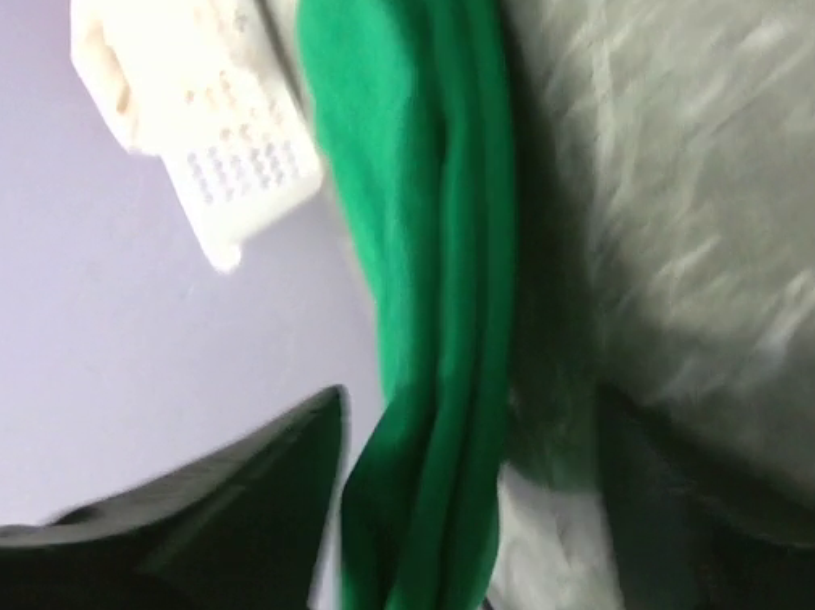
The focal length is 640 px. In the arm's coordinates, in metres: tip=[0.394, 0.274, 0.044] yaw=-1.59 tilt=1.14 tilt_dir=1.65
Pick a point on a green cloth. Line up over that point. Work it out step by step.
Green cloth: at (401, 42)
Going straight down, the gripper lands at: (581, 359)
Gap right in the image: about -0.044 m
Gap up in the image: about 0.064 m
Image right, in the arm's axes = (cos(yaw), sin(yaw)) = (cos(-1.59), sin(-1.59)) = (-0.019, -1.000)
Image up, in the arm's axes = (-sin(yaw), cos(yaw)) = (1.000, -0.019)
Move = gap right * image right + gap up * image up = -0.044 * (-0.019, -1.000) + 0.064 * (1.000, -0.019) = (0.065, 0.043) m
Goal = tip + move = (0.394, 0.274) + (0.065, 0.043) = (0.459, 0.317) m
Distance to move = sqrt(0.065^2 + 0.043^2) = 0.078 m
Already lined up (within 0.02 m)? 0.078 >= 0.02, so no
